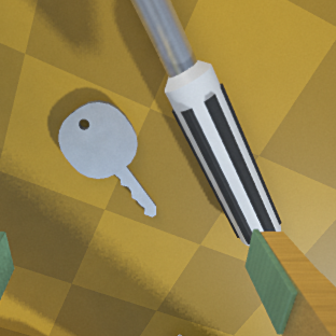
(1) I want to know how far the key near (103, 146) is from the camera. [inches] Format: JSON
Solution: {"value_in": 4.7}
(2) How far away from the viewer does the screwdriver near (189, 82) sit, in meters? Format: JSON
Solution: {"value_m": 0.100}
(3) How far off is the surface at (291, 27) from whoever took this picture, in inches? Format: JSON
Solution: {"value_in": 4.5}
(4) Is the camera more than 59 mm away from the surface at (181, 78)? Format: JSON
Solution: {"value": true}
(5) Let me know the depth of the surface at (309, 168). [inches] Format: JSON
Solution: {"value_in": 5.3}
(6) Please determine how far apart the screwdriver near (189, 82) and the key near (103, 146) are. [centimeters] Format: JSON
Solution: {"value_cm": 3.9}
